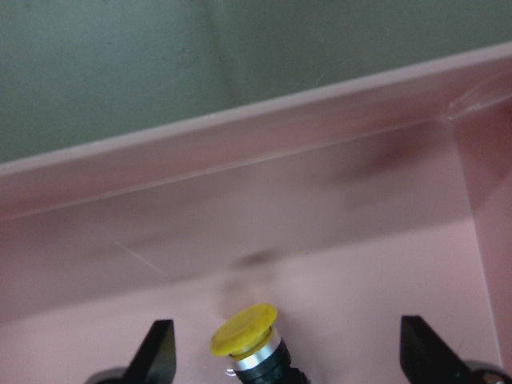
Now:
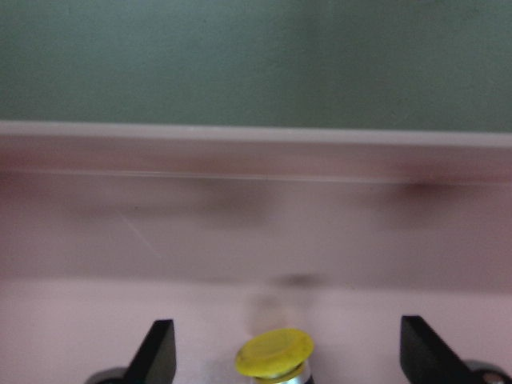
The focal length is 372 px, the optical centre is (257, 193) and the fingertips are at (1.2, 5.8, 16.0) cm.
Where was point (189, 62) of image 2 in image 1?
[105, 84]
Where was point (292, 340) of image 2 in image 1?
[256, 313]
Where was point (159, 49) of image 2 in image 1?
[75, 80]
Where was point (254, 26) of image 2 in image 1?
[157, 36]
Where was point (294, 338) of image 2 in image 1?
[258, 311]
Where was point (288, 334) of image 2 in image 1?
[254, 310]
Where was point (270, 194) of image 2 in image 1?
[218, 185]
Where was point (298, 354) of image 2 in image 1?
[261, 325]
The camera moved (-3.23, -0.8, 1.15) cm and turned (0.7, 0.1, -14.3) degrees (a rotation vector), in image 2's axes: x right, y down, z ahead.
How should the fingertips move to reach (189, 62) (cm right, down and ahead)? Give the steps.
Match in image 1: (105, 84)
Lens distortion: small
Without the rotation = (105, 84) rotated by (-0.7, -0.1, 14.3) degrees = (136, 55)
Shift in x = 136 - 189 = -53 px
Pixels from centre = 136 - 257 = -121 px
Depth = (focal length * move right - pixels from centre * move ahead) / shift = (372 * (-3.23) - (-121) * 1.15) / (-53) = (-1201.56 - (-139.15)) / (-53) = -1062.41 / (-53) = 20.0 cm
Right of the camera = (x - centre x) * depth / focal length = (189 - 257) * 20.0 / 372 = -3.7 cm
Down from the camera = (y - centre y) * depth / focal length = (62 - 193) * 20.0 / 372 = -7.0 cm
From the fingertips = (right, down, depth) - fingertips = (-3.7, -7.0, 20.0) - (1.2, 5.8, 16.0) = (-4.9, -12.8, 4.0) cm
Between the fingers? no
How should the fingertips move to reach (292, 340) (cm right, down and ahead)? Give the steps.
Match in image 1: (256, 313)
Lens distortion: small
Without the rotation = (256, 313) rotated by (-0.7, -0.1, 14.3) degrees = (225, 314)
Shift in x = 225 - 292 = -67 px
Pixels from centre = 225 - 257 = -32 px
Depth = (focal length * move right - pixels from centre * move ahead) / shift = (372 * (-3.23) - (-32) * 1.15) / (-67) = (-1201.56 - (-36.8)) / (-67) = -1164.76 / (-67) = 17.4 cm
Right of the camera = (x - centre x) * depth / focal length = (292 - 257) * 17.4 / 372 = 1.6 cm
Down from the camera = (y - centre y) * depth / focal length = (340 - 193) * 17.4 / 372 = 6.9 cm
From the fingertips = (right, down, depth) - fingertips = (1.6, 6.9, 17.4) - (1.2, 5.8, 16.0) = (0.4, 1.1, 1.4) cm
Between the fingers? maybe
